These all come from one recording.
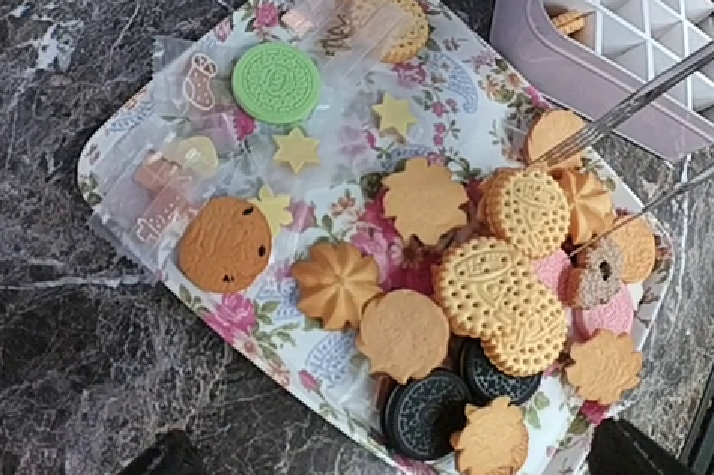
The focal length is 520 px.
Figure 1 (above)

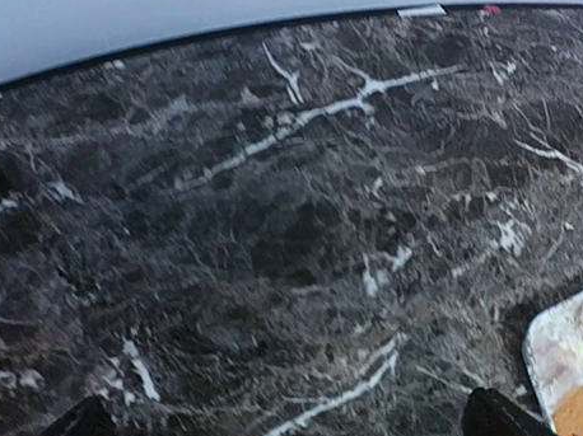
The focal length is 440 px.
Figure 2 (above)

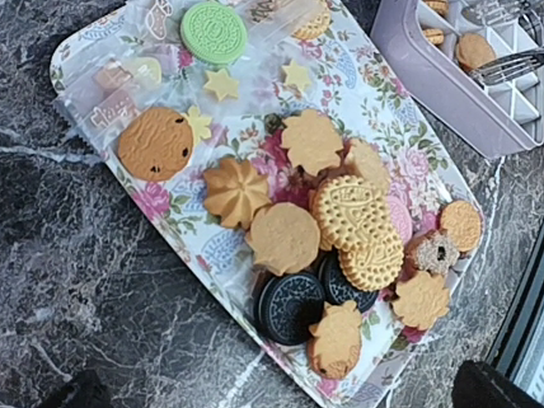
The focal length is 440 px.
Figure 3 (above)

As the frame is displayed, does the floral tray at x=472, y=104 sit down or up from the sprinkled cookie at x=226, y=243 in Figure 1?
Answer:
Up
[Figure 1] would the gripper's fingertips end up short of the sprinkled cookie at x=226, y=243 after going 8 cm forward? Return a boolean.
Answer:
True
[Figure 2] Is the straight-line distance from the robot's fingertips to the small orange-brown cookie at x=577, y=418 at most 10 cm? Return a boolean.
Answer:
False
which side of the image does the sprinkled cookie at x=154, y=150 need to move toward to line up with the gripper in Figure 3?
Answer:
Right
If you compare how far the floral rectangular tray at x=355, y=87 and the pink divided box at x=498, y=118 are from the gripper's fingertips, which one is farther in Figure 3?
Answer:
The pink divided box
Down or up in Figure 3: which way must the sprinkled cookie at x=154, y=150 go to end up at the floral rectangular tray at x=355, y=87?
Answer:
Up
